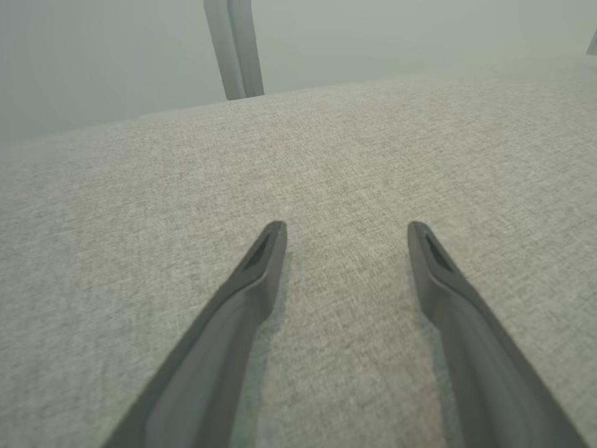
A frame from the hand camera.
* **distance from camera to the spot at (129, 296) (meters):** 0.103
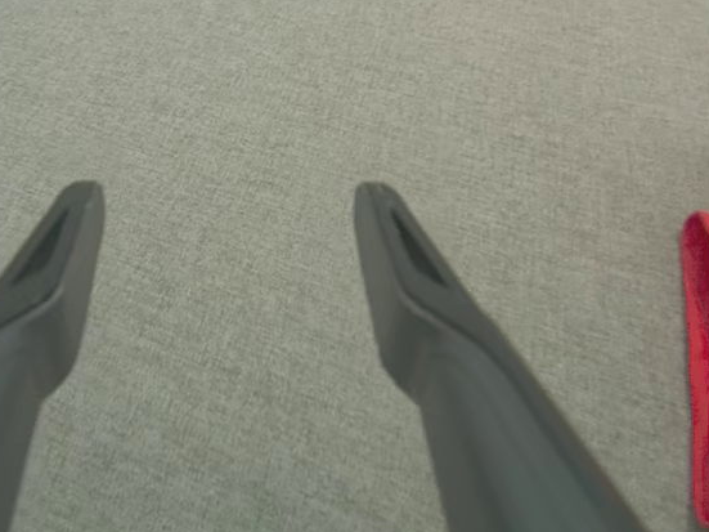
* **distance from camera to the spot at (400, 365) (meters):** 0.094
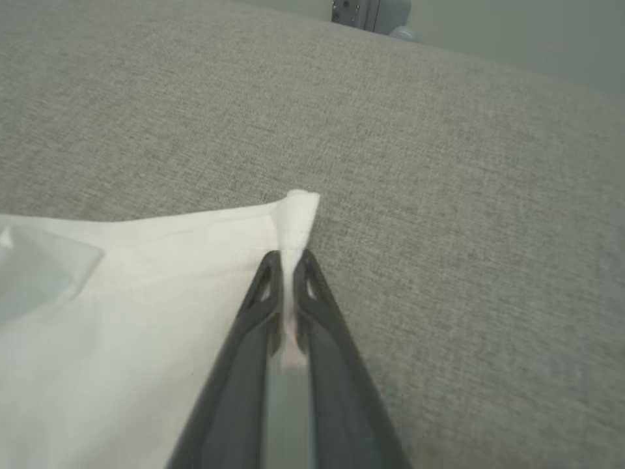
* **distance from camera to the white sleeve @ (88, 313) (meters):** 0.093
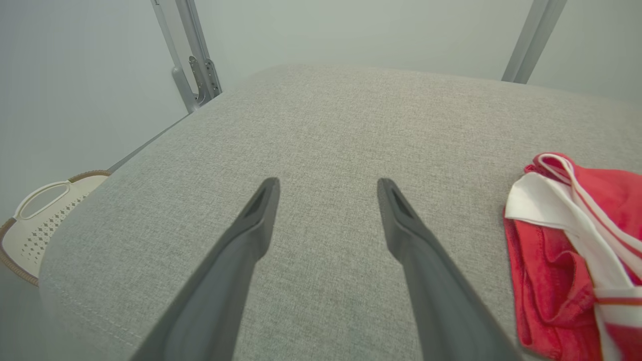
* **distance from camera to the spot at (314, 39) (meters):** 0.696
